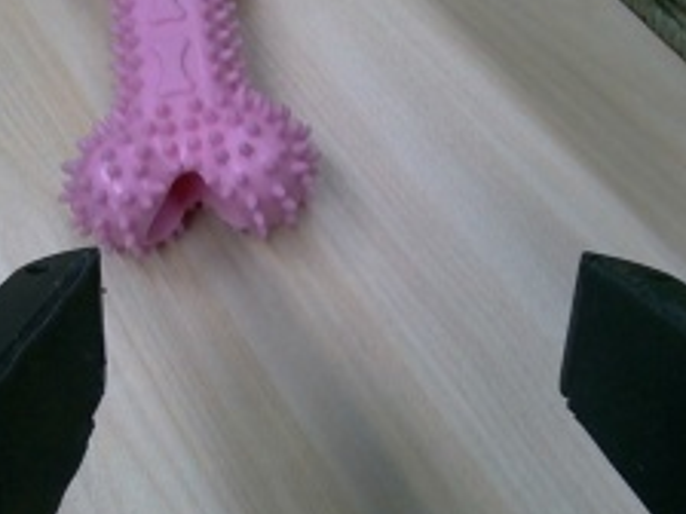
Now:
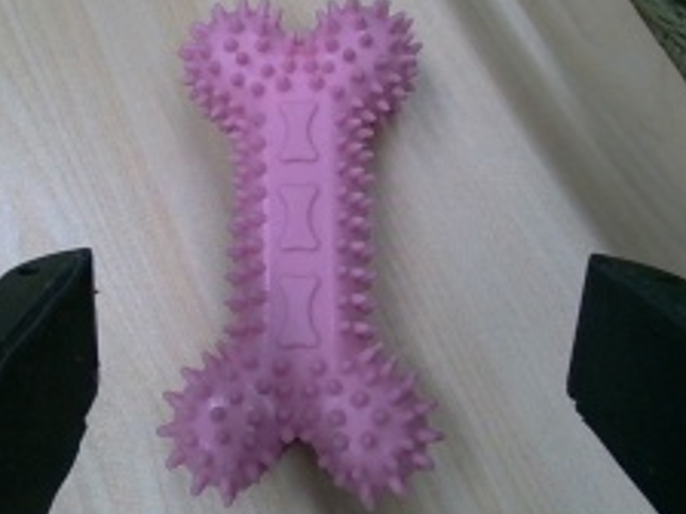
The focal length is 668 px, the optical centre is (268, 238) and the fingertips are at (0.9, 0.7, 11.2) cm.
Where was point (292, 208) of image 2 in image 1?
out of view
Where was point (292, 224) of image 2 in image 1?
[159, 0]
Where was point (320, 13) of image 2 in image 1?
out of view
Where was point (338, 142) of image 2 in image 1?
out of view
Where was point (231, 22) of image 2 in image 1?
out of view
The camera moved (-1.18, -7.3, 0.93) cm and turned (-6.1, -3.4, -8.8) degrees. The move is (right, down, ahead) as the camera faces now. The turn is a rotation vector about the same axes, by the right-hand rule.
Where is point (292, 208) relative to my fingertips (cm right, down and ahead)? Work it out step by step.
Same point in image 1: out of view, so can't triangulate
Depth by eye ≈ 14.6 cm
Right of the camera = (x - centre x) · depth / focal length = (292 - 268) · 14.6 / 668 = 0.5 cm
Down from the camera = (y - centre y) · depth / focal length = (208 - 238) · 14.6 / 668 = -0.7 cm
Offset = (right, down, depth) - fingertips = (0.5, -0.7, 14.6) - (0.9, 0.7, 11.2) = (-0.4, -1.4, 3.4) cm
Would closing now pinch that exact spot? no
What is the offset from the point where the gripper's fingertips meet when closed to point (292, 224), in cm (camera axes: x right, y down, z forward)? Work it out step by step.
Same point in image 1: (159, 0)
Lens distortion: small
Without the rotation = (159, 0) rotated by (6.1, 3.4, 8.8) degrees = (240, -93)
Parallax in y = -93 - 224 = -317 px
Pixels from centre = -93 - 238 = -331 px
Depth = (focal length · move down - pixels from centre · move ahead) / parallax = (668 · (-7.3) - (-331) · 0.93) / (-317) = (-4876.4 - (-307.83)) / (-317) = -4568.57 / (-317) = 14.4 cm
Right of the camera = (x - centre x) · depth / focal length = (292 - 268) · 14.4 / 668 = 0.5 cm
Down from the camera = (y - centre y) · depth / focal length = (224 - 238) · 14.4 / 668 = -0.3 cm
Offset = (right, down, depth) - fingertips = (0.5, -0.3, 14.4) - (0.9, 0.7, 11.2) = (-0.4, -1.0, 3.2) cm
Would closing now pinch that exact spot? no
